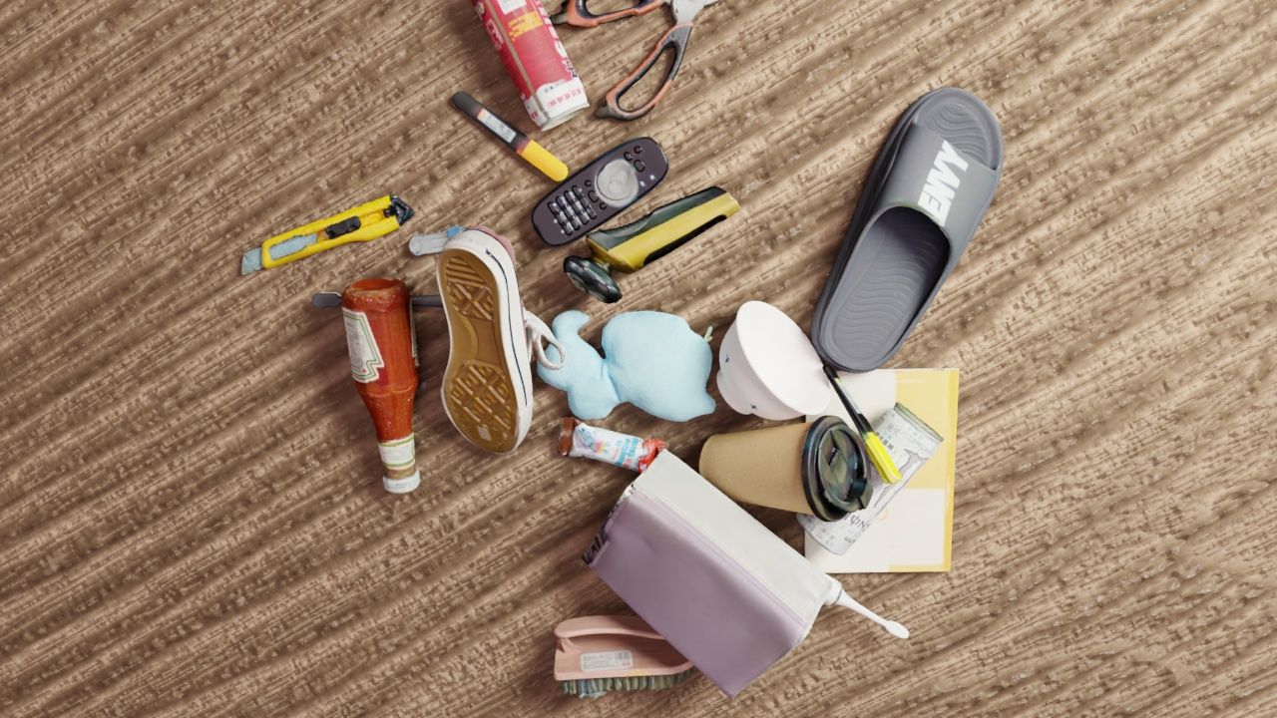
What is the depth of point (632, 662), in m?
0.874
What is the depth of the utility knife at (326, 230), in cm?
85.3
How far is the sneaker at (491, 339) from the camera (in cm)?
82.2
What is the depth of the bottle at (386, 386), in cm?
85.5
